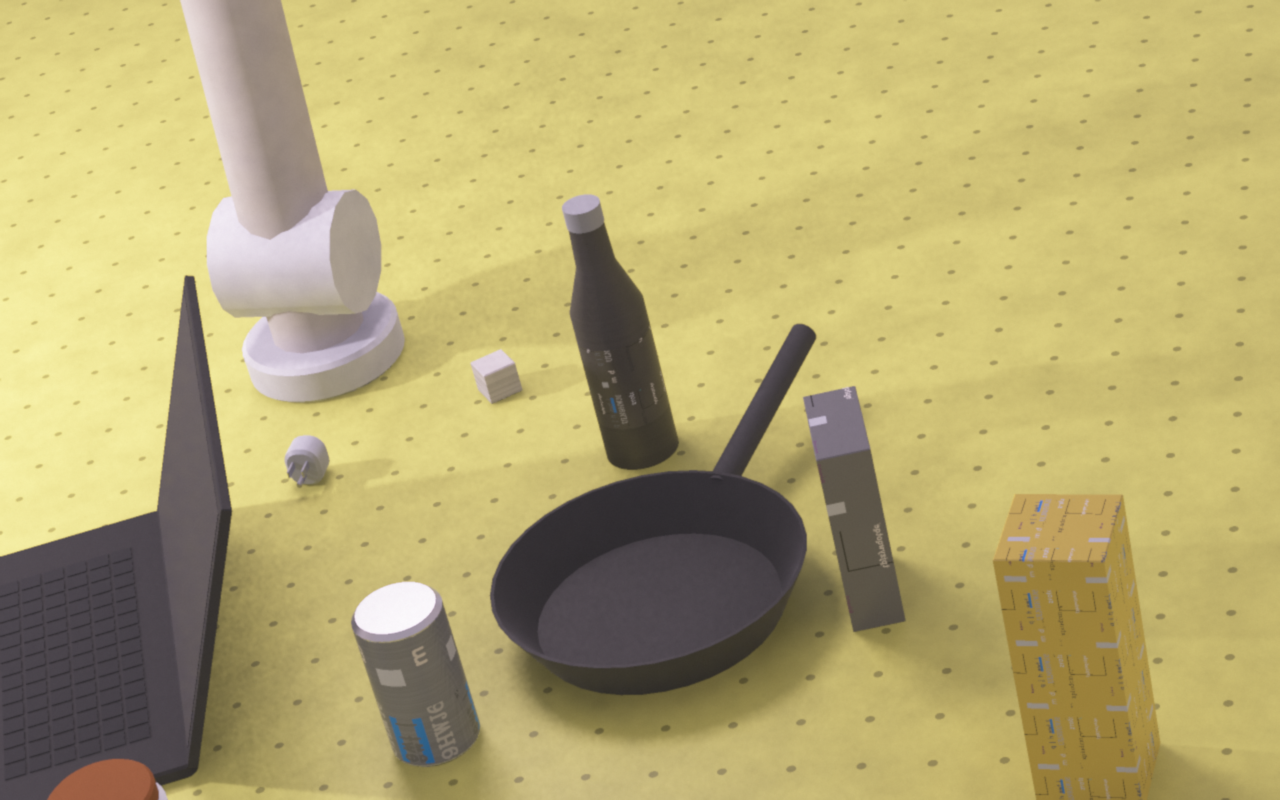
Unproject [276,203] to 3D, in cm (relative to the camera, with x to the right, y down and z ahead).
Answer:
(-30.8, -16.7, 250.5)

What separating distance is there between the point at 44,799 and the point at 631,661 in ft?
1.444

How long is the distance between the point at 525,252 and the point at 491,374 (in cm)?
25.2

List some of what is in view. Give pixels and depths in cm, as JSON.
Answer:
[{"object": "box", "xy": [854, 508], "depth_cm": 208.3}]

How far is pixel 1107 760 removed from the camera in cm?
189.9

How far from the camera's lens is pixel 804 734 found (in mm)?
2056

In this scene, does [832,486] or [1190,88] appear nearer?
[832,486]

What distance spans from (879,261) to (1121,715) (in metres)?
0.773

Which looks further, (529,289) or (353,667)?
(529,289)

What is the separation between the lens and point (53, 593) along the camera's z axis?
2383 millimetres

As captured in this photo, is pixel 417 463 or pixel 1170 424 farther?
pixel 417 463

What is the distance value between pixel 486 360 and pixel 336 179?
0.482 metres

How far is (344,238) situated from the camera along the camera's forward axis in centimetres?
253.0

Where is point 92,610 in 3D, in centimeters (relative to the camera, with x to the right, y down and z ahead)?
(-43.6, 16.8, 235.2)

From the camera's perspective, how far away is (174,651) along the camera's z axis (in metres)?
2.277

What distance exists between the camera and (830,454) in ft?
6.764

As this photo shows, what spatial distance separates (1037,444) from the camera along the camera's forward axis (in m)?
2.290

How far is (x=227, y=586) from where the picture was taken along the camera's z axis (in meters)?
2.362
